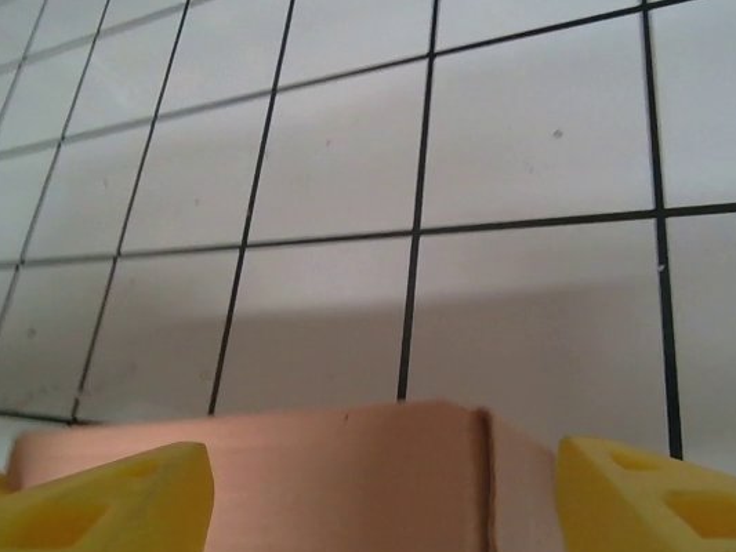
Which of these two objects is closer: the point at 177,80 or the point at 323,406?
the point at 323,406

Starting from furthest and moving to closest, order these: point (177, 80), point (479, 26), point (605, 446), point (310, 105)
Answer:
point (177, 80) → point (310, 105) → point (479, 26) → point (605, 446)

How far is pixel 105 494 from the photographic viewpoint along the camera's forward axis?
0.073 metres

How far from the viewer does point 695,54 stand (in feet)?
0.722

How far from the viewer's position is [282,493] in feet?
0.420

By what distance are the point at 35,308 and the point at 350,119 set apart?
0.802 ft

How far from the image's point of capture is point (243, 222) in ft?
0.985

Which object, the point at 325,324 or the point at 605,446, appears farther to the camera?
the point at 325,324

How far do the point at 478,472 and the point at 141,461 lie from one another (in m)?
0.065

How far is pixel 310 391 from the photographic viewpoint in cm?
24.8

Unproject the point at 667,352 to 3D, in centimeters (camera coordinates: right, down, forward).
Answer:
(10.5, 2.7, 19.0)

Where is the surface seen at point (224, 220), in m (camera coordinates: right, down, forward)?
(-0.081, -0.032, 0.308)

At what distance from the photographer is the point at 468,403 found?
21.4cm

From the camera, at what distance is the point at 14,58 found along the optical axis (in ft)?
1.635

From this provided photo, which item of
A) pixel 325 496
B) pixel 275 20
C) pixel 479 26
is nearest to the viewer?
pixel 325 496

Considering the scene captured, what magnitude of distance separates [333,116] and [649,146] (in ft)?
0.521

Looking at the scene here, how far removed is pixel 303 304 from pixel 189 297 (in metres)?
0.075

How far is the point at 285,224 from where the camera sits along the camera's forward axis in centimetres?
28.7

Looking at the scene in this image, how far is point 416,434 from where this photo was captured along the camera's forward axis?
0.118 meters

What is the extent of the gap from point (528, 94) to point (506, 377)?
0.130m

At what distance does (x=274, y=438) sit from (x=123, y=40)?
0.403 metres

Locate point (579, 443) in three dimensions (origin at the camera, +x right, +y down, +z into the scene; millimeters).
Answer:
(33, 26, 85)
